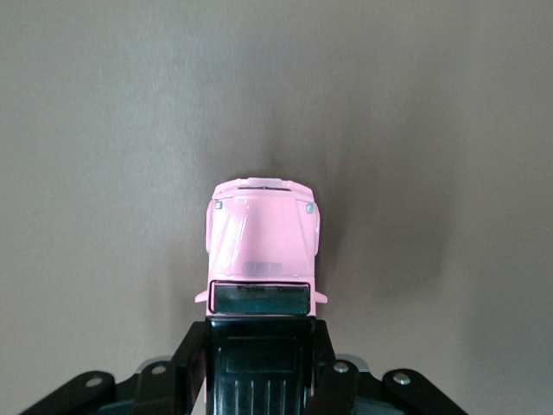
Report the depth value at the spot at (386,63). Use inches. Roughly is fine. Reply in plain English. 6 inches or so.
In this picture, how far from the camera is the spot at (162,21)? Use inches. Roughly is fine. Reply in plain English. I'd estimate 6 inches.
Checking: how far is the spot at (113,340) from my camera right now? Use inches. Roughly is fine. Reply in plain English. Roughly 7 inches from the viewpoint.
